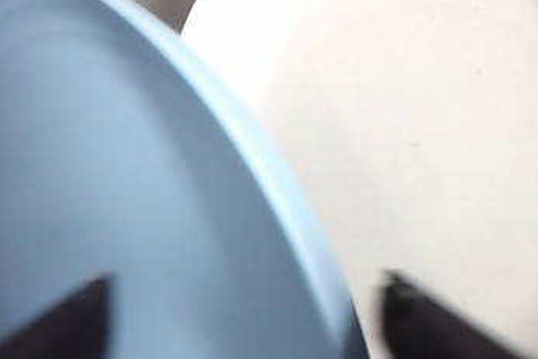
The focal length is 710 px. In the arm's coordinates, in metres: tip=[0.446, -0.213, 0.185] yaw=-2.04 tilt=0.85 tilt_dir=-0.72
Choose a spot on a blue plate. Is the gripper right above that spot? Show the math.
Blue plate: pixel (47, 184)
Where the gripper would land: (219, 321)
Error right in the picture ≈ -0.040 m
Error up in the picture ≈ 0.040 m
Picture right, in the arm's axes = (cos(yaw), sin(yaw)) = (cos(-2.04), sin(-2.04)) = (-0.452, -0.892)
Picture up, in the arm's axes = (-sin(yaw), cos(yaw)) = (0.892, -0.452)
Move = error right * picture right + error up * picture up = -0.040 * (-0.452, -0.892) + 0.040 * (0.892, -0.452) = (0.054, 0.018) m
Target = tip + move = (0.446, -0.213) + (0.054, 0.018) = (0.500, -0.195) m
Distance to move = sqrt(0.054^2 + 0.018^2) = 0.057 m
Lined up (within 0.02 m)? 0.057 >= 0.02, so no
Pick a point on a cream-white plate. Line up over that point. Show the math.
Cream-white plate: pixel (485, 120)
Where the gripper would land: (219, 321)
Error right in the picture ≈ 0.094 m
Error up in the picture ≈ 0.076 m
Picture right, in the arm's axes = (cos(yaw), sin(yaw)) = (cos(-2.04), sin(-2.04)) = (-0.452, -0.892)
Picture up, in the arm's axes = (-sin(yaw), cos(yaw)) = (0.892, -0.452)
Move = error right * picture right + error up * picture up = 0.094 * (-0.452, -0.892) + 0.076 * (0.892, -0.452) = (0.025, -0.118) m
Target = tip + move = (0.446, -0.213) + (0.025, -0.118) = (0.471, -0.331) m
Distance to move = sqrt(0.025^2 + (-0.118)^2) = 0.121 m
Lined up before the move (within 0.02 m)? 0.121 >= 0.02, so no
